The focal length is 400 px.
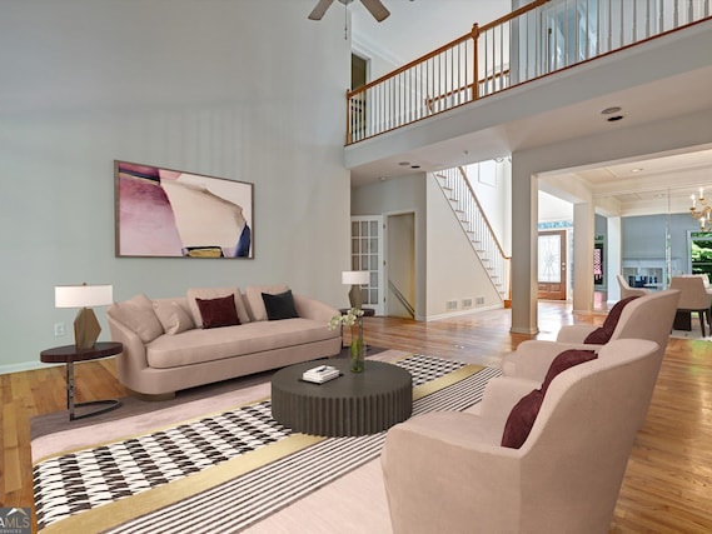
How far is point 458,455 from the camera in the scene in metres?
1.09

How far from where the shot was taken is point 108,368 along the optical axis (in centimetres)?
428

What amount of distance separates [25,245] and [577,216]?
9504mm

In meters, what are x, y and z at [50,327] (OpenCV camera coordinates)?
(-3.25, 0.64, 4.19)

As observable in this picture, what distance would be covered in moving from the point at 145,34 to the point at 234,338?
154 inches

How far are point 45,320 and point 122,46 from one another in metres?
3.21

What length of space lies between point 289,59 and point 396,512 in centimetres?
667

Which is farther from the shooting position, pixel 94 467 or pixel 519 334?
pixel 519 334

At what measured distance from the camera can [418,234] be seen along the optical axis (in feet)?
25.5

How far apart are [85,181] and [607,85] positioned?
18.5ft

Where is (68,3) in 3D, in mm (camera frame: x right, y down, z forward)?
(-3094, -2837, 4235)

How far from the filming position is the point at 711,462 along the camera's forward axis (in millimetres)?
2212

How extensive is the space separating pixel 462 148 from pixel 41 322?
5727 millimetres

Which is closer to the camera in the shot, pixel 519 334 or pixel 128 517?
pixel 128 517

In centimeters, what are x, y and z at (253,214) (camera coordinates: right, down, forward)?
(-152, -78, 586)

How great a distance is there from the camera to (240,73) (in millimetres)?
5736

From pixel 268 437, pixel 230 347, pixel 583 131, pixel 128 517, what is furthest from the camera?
pixel 583 131

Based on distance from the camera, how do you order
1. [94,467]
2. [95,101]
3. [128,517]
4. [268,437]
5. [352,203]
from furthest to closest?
[352,203]
[95,101]
[268,437]
[94,467]
[128,517]

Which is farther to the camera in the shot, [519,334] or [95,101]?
[519,334]

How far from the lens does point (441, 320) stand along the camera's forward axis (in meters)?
7.71

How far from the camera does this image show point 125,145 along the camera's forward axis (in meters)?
4.66

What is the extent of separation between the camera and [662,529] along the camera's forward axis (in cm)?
164

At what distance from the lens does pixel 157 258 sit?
489cm
